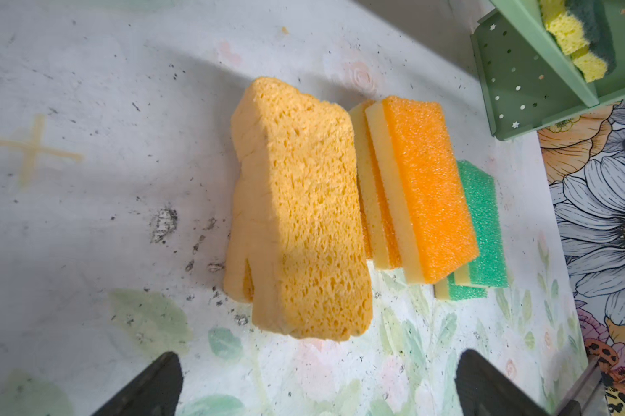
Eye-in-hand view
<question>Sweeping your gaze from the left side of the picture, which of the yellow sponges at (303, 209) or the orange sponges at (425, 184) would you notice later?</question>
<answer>The orange sponges.</answer>
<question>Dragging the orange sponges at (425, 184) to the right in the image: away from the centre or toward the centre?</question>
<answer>Away from the centre.</answer>
